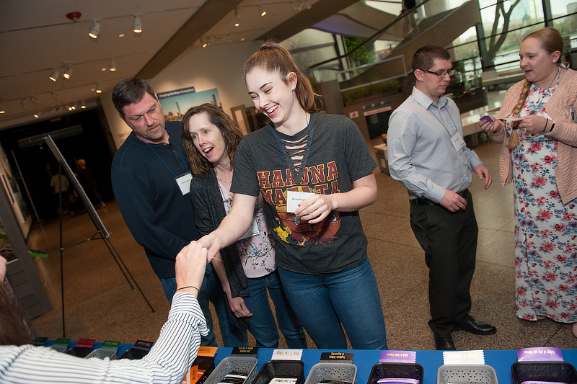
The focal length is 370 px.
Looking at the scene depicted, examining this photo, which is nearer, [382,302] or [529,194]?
[529,194]

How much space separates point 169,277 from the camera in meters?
2.02

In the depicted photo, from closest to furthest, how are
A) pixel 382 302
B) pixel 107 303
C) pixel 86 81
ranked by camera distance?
pixel 382 302 → pixel 107 303 → pixel 86 81

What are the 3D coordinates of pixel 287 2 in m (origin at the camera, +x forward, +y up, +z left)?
(9.04, 4.67, 0.03)

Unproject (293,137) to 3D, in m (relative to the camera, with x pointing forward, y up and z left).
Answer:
(1.42, 0.21, -0.02)

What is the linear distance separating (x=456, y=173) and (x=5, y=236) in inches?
190

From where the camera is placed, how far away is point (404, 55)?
10.4 m

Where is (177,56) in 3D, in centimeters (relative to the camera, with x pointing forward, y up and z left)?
(1028, 379, 310)

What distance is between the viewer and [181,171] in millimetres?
1999

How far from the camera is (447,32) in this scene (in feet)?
30.9

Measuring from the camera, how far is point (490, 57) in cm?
835

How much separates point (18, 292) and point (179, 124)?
3.67 m

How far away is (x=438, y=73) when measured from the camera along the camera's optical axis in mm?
2062

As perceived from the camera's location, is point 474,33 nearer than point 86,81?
Yes

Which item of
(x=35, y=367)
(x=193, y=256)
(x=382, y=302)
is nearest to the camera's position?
(x=35, y=367)

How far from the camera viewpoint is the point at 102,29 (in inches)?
257

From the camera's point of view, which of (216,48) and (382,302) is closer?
(382,302)

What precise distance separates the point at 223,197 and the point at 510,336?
1.87m

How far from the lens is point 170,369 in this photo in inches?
32.8

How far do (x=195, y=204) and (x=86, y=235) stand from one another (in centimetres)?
806

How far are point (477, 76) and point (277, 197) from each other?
8.62 metres

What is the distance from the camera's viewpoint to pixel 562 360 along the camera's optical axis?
0.93 m

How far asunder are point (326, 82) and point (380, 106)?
5.35 ft
